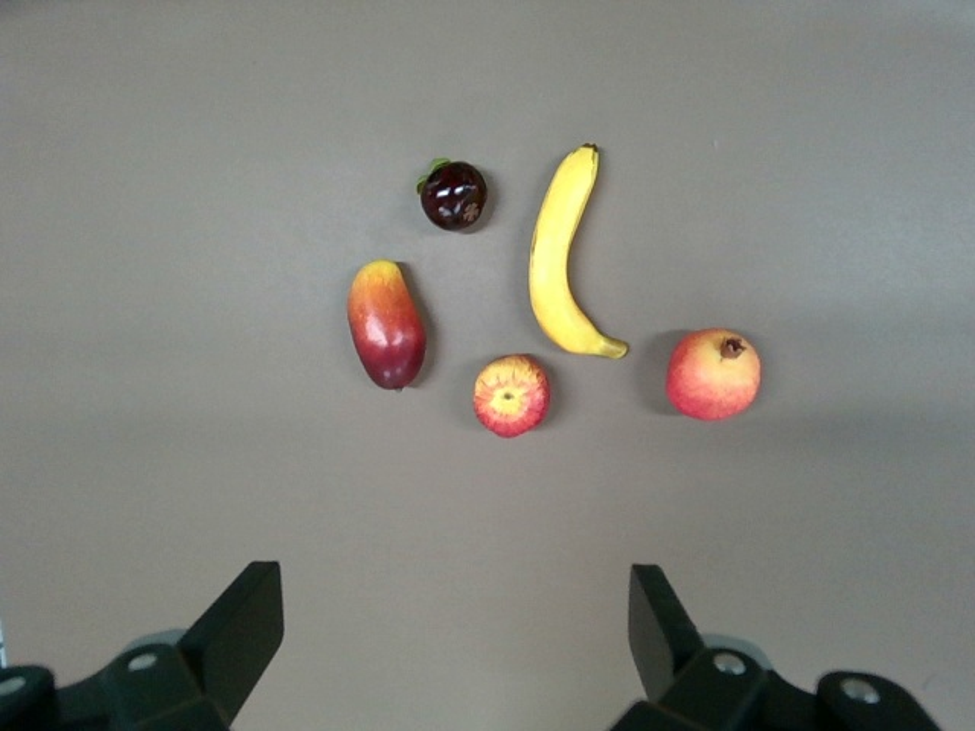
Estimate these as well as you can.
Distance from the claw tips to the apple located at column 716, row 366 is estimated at 15 inches.
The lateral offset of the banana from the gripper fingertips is 3 inches to the right.
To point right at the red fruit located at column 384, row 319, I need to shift 3 inches to the left and 3 inches up.
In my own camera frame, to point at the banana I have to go up.
